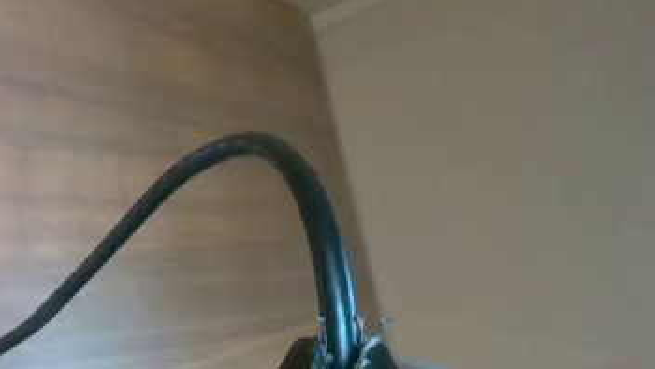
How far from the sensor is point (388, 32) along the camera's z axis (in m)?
0.964

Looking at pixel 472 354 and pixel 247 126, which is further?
pixel 472 354

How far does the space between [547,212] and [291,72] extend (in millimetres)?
434

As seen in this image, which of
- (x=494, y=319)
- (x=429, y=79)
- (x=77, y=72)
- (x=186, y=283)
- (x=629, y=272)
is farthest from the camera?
(x=429, y=79)

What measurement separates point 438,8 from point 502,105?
0.603 ft

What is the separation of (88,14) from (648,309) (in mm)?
749

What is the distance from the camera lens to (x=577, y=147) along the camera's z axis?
81.1 centimetres

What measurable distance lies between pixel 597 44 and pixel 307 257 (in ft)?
1.599

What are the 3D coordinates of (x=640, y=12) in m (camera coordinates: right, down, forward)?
(0.409, -0.225, 0.768)

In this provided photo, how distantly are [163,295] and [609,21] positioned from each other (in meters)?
0.654

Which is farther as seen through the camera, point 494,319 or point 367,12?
point 367,12

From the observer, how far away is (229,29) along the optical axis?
83.8cm

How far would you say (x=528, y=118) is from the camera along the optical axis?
84.5cm

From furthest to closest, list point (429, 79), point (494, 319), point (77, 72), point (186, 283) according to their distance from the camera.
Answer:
point (429, 79) > point (494, 319) > point (186, 283) > point (77, 72)

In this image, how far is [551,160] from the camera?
829 millimetres

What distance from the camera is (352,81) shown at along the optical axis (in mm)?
1002

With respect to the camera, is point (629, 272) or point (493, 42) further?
point (493, 42)

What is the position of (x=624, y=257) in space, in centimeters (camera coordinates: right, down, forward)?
(38.5, 9.4, 78.1)

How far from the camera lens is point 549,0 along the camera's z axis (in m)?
0.827

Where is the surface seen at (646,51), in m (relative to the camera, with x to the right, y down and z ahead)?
(0.414, -0.172, 0.764)

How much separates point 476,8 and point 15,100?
0.634 meters

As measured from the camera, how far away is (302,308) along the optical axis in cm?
79.9

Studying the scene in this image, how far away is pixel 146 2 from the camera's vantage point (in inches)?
27.81
